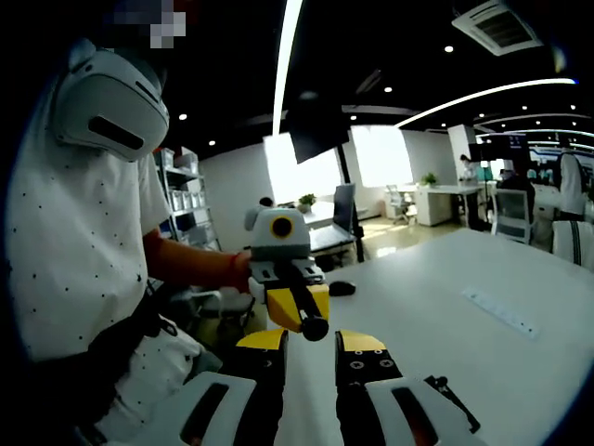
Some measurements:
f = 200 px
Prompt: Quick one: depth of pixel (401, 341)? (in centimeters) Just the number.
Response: 37.3

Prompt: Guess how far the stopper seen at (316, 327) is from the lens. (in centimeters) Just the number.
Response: 13.8

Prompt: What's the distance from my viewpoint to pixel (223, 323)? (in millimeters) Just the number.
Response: 1707

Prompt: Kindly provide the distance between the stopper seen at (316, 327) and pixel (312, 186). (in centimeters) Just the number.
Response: 434.5

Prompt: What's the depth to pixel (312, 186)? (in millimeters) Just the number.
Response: 4309

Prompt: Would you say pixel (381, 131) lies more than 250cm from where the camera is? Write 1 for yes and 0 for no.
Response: 1

